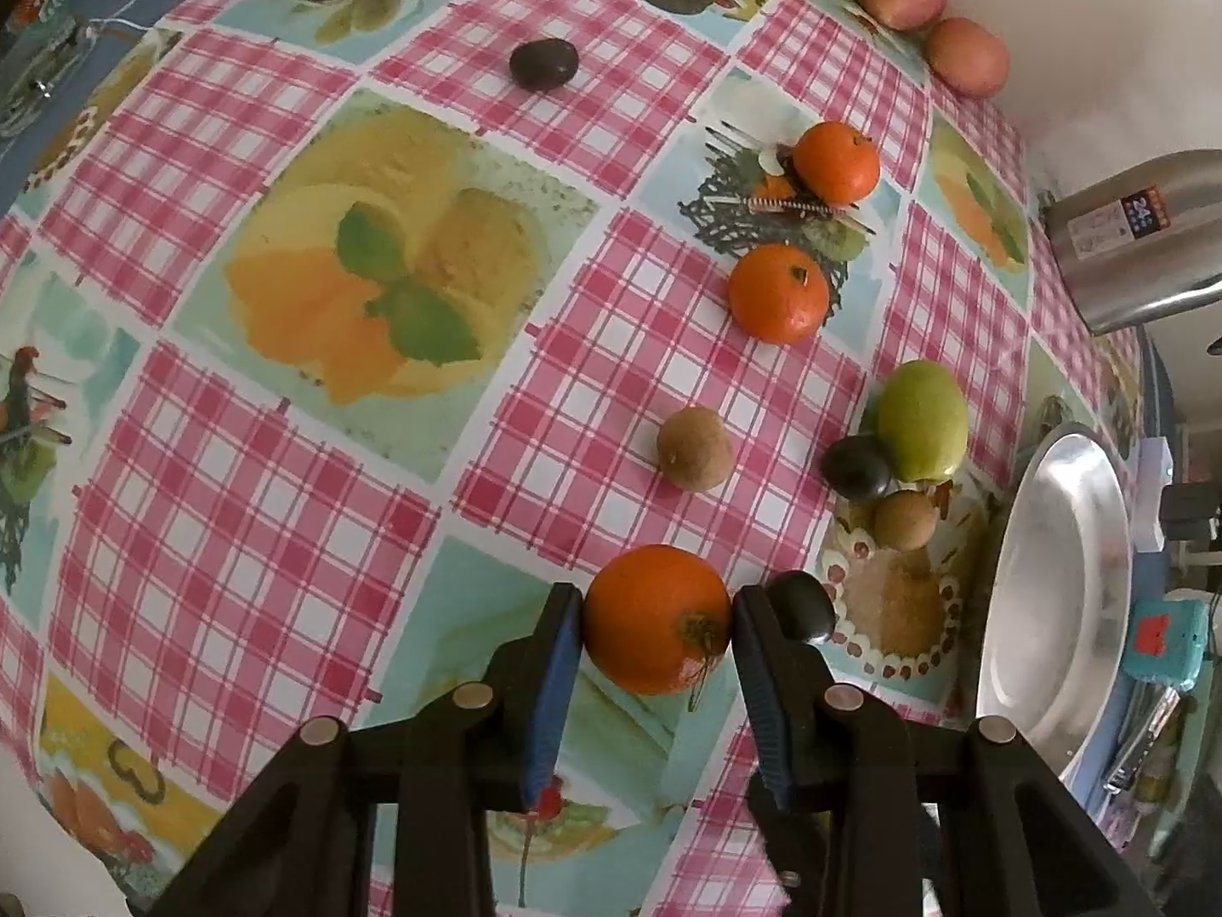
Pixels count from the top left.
Query: How much is the width of the brown kiwi in cm?
Result: 2.4 centimetres.
Query: Say which is more distant from the camera: the brown kiwi or the green apple.
Result: The green apple.
Query: Please estimate how far the brown kiwi @ (695, 447) lies from the checked tabletop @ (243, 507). In cm, please.
Result: 14.1 centimetres.
